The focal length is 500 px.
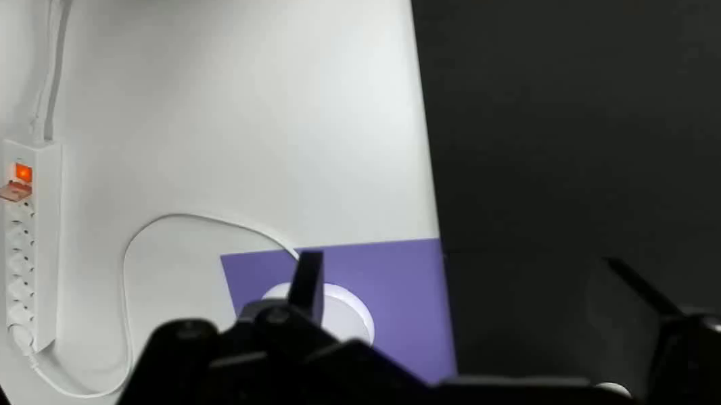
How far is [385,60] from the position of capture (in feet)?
1.783

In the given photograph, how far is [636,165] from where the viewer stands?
53.6cm

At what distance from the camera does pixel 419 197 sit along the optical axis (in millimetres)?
588

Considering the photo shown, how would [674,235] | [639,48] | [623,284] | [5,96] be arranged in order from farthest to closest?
[5,96]
[674,235]
[639,48]
[623,284]

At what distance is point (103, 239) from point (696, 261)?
745 mm

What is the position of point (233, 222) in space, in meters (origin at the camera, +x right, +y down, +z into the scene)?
(-0.164, 0.026, 0.641)

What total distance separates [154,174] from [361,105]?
28.4 cm

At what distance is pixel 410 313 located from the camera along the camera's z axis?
641 millimetres

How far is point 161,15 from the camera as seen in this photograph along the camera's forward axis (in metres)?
0.567

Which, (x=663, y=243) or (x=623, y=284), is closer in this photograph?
(x=623, y=284)

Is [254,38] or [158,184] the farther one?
[158,184]

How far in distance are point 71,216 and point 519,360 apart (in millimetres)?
630

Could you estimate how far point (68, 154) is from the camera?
0.649 meters

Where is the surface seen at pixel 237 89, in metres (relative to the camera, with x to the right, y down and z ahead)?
(-0.142, -0.131, 0.582)

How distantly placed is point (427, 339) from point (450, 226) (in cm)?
16.3

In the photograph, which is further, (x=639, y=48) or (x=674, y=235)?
(x=674, y=235)

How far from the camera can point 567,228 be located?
571 millimetres

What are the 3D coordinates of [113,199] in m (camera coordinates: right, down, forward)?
(-0.325, -0.003, 0.660)

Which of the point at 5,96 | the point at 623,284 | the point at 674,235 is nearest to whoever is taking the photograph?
the point at 623,284

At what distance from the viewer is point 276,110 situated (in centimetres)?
58.3

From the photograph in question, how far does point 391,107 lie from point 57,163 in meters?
0.439

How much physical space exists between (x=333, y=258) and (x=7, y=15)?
0.482m

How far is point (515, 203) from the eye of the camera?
1.873ft
